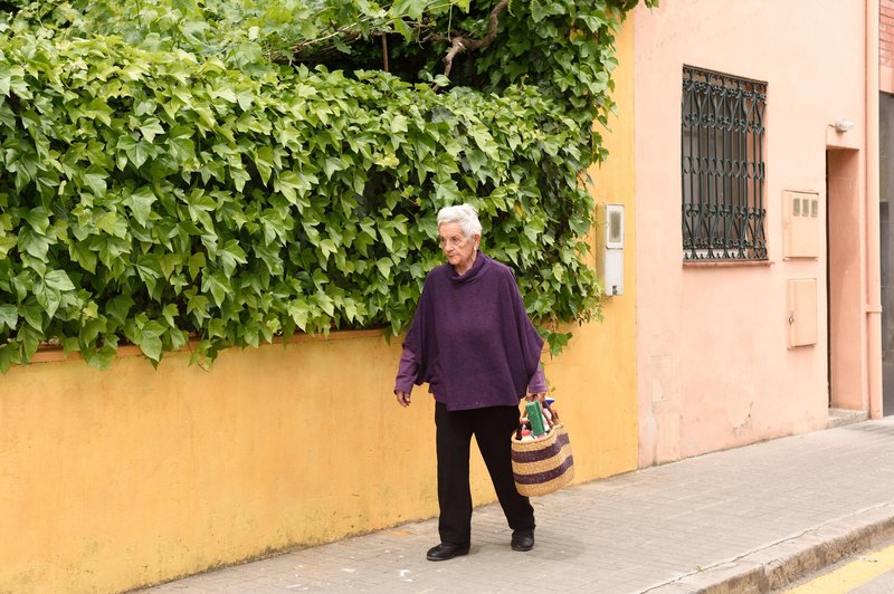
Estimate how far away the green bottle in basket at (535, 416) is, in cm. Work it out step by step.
Edge pixels: (530, 401), (540, 435)
Real size ≈ 18.0 cm
Size in the image = √((540 − 530)² + (435 − 401)²) = 35 px
Focal length ≈ 1290 px
Distance from the camera = focal length × real size ÷ size in the image = 1290 × 18.0 ÷ 35 = 663.4 cm
